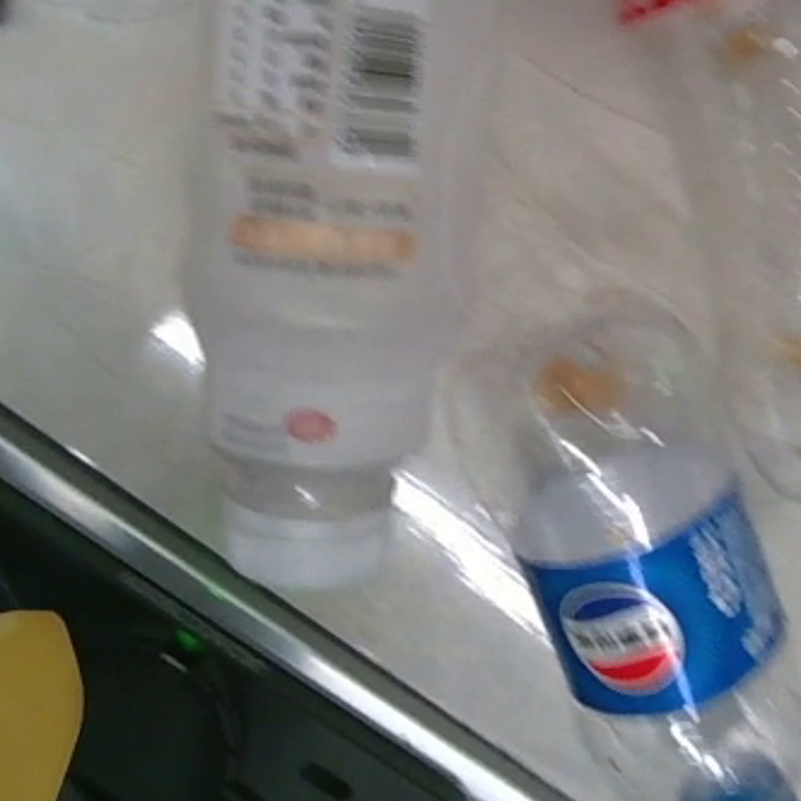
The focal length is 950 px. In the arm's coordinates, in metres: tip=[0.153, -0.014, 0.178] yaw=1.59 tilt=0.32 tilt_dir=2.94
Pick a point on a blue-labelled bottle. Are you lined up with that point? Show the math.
Blue-labelled bottle: pixel (628, 527)
Where the gripper would land: (469, 350)
Offset right in the image ≈ 0.032 m
Offset up in the image ≈ -0.030 m
Image right, in the arm's axes = (cos(yaw), sin(yaw)) = (cos(1.59), sin(1.59)) = (-0.019, 1.000)
Image up, in the arm's axes = (-sin(yaw), cos(yaw)) = (-1.000, -0.019)
Move = offset right × image right + offset up × image up = 0.032 × (-0.019, 1.000) + (-0.030) × (-1.000, -0.019) = (0.029, 0.033) m
Goal = tip + move = (0.153, -0.014) + (0.029, 0.033) = (0.182, 0.019) m
Distance to move = √(0.029² + 0.033²) = 0.044 m
Lined up (within 0.02 m)? 0.044 ≥ 0.02, so no
